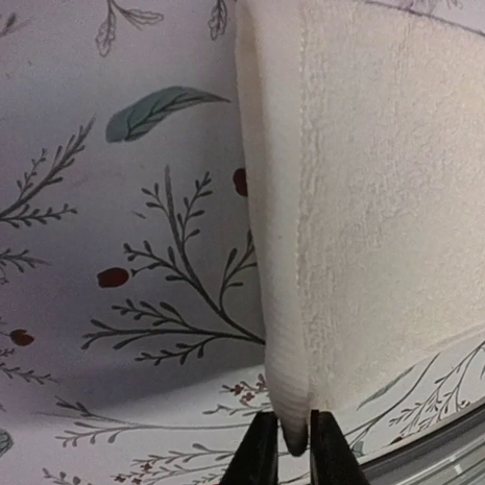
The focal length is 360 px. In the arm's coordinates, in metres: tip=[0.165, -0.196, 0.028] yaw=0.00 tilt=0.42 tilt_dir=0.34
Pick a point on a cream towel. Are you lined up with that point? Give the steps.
Cream towel: pixel (438, 182)
Where the gripper would land: (266, 378)
Offset right in the image ≈ 0.066 m
Offset up in the image ≈ 0.063 m
Image right, in the arm's axes = (cos(yaw), sin(yaw)) = (cos(0.00), sin(0.00)) = (1.000, 0.000)
Image up, in the arm's axes = (-sin(yaw), cos(yaw)) = (0.000, 1.000)
Move = offset right * image right + offset up * image up = 0.066 * (1.000, 0.000) + 0.063 * (0.000, 1.000) = (0.066, 0.063) m
Target = tip + move = (0.165, -0.196) + (0.066, 0.063) = (0.231, -0.133) m
Distance to move = sqrt(0.066^2 + 0.063^2) = 0.091 m
Lined up (within 0.02 m)? 0.091 >= 0.02, so no
